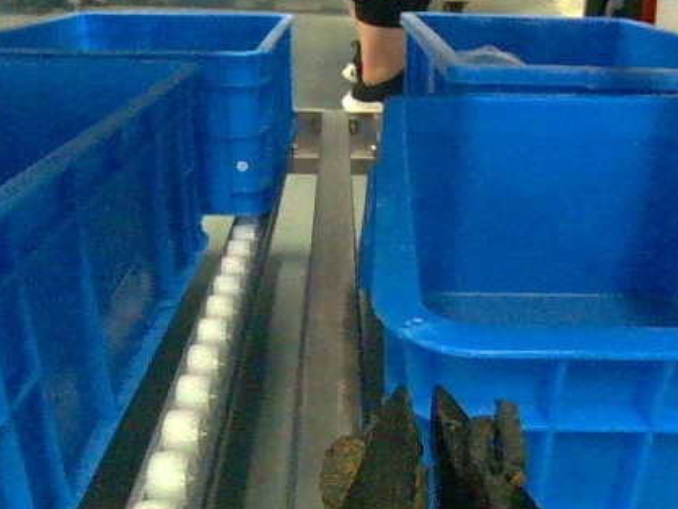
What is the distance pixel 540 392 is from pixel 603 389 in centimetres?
1.8

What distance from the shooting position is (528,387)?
18.5 cm

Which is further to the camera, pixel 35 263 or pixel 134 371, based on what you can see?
pixel 134 371

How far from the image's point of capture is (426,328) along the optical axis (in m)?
0.185

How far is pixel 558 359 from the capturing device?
17.7 cm

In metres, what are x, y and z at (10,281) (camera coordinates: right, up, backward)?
(-0.128, -0.011, -0.262)

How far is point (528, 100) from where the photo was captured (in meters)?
0.459

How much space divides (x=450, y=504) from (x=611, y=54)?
3.426 feet

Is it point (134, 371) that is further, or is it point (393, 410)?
point (134, 371)

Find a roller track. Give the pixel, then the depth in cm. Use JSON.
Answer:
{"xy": [181, 454], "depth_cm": 36.9}

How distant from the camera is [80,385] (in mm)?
342

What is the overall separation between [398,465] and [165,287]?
0.433 meters

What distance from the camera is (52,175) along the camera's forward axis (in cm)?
29.3

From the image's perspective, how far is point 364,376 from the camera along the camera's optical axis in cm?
42.8

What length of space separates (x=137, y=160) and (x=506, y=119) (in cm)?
25.1

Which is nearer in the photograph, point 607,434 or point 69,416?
point 607,434

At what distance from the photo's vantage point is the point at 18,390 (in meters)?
0.268

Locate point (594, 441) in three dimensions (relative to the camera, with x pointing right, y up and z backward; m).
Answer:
(0.076, -0.055, -0.192)
